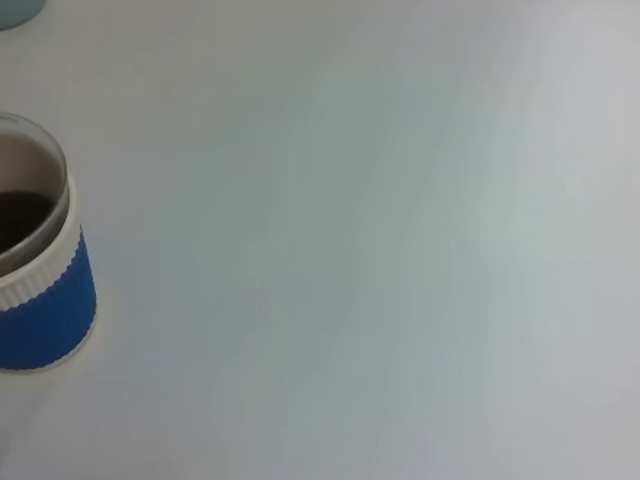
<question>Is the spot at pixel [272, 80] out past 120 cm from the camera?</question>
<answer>No</answer>
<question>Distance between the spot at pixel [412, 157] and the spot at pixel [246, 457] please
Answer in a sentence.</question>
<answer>The distance separating the spot at pixel [412, 157] and the spot at pixel [246, 457] is roughly 18.5 cm.</answer>
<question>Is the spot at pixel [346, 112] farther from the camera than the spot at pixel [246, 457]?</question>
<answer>Yes</answer>
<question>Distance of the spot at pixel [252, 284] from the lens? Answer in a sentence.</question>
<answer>The distance between the camera and the spot at pixel [252, 284] comes out to 41.0 cm.</answer>
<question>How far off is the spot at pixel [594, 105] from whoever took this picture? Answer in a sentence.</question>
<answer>From where the picture was taken, the spot at pixel [594, 105] is about 49.7 cm away.</answer>
